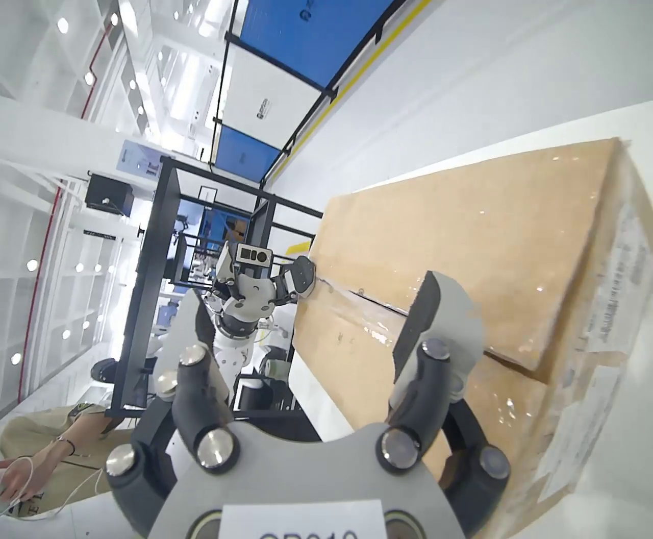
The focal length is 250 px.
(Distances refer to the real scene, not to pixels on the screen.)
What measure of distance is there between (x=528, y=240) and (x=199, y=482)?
6.83 inches

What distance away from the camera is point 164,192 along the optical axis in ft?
2.139

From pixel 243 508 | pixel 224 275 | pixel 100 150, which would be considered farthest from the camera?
pixel 100 150

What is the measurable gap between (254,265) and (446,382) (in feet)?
1.206

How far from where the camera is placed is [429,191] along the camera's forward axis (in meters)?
0.209

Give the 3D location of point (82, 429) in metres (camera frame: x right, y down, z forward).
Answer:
(-0.597, 0.408, 0.579)

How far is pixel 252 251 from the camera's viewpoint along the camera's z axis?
405 mm

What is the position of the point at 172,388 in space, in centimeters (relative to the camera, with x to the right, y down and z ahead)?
(-4.4, 3.7, 7.3)

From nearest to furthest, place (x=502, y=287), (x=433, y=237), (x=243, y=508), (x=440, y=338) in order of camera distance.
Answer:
(x=243, y=508)
(x=440, y=338)
(x=502, y=287)
(x=433, y=237)

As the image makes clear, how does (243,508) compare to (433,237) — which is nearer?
(243,508)

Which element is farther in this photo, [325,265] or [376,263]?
[325,265]

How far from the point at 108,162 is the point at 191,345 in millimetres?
3350

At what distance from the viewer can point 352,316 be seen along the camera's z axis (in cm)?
26.6

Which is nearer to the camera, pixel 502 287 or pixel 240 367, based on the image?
pixel 502 287

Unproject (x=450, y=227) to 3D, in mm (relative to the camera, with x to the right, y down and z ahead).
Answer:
(98, -29, 182)

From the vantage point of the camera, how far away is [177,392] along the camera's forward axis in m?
0.069

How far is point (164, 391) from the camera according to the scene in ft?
0.241

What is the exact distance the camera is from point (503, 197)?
0.491ft

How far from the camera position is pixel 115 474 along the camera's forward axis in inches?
2.26

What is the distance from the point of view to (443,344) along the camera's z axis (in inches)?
3.06

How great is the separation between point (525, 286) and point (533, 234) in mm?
29

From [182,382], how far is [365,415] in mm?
195
